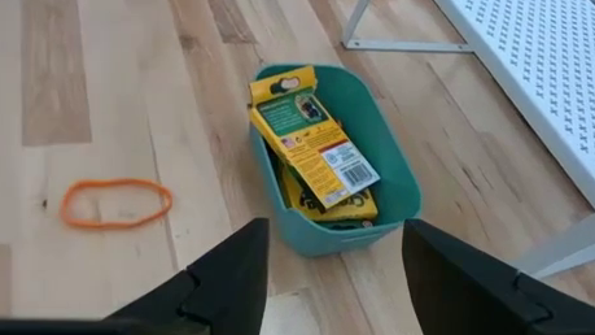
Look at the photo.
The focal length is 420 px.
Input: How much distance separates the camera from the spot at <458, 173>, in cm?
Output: 43.2cm.
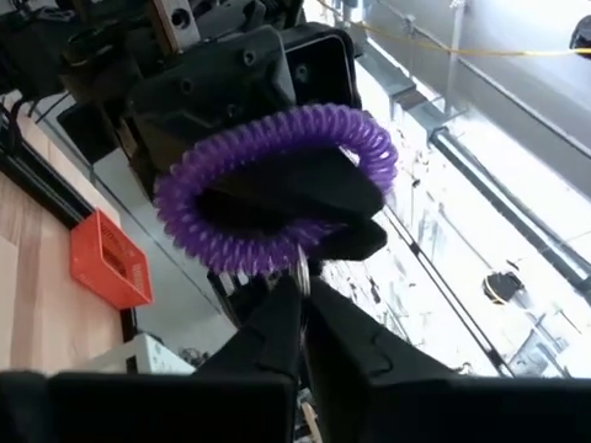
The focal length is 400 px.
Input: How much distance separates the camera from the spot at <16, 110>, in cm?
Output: 47.8cm.
